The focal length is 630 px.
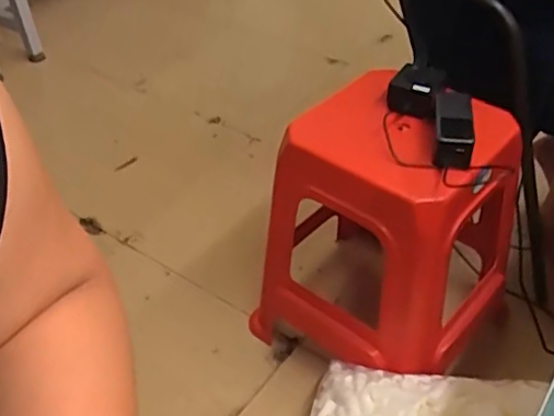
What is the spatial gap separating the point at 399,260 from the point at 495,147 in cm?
30.0

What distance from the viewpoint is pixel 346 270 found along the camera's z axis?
1588mm

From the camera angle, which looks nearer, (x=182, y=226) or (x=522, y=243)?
(x=522, y=243)

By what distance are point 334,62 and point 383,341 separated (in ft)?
4.681

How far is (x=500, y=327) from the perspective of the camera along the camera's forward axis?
4.403ft

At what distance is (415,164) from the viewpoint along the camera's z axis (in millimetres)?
966

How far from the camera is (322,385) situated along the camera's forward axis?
3.502 ft

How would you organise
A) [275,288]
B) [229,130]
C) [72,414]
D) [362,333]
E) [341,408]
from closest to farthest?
1. [72,414]
2. [341,408]
3. [362,333]
4. [275,288]
5. [229,130]

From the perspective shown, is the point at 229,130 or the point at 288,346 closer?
the point at 288,346

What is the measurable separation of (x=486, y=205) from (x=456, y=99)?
276 mm

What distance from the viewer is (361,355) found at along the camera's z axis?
1097 mm

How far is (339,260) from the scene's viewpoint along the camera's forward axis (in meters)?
1.586

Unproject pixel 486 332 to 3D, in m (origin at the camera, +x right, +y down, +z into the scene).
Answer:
(0.440, 0.261, 1.329)

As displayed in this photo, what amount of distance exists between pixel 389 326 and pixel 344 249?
0.518 meters

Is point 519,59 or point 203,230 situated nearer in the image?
point 519,59

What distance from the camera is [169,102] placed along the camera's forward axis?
2055 mm

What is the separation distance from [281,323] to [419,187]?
0.501 meters

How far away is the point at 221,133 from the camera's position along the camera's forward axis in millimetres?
1945

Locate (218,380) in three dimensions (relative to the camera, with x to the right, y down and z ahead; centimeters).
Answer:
(-11.4, 33.4, 123.0)

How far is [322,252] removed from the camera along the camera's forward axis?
1605 millimetres

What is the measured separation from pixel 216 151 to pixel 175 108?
0.222 meters

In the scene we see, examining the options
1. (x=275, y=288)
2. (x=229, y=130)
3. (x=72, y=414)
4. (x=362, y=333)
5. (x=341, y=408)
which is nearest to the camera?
(x=72, y=414)

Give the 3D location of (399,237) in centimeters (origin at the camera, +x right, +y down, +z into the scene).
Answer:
(18.2, 4.3, 94.2)
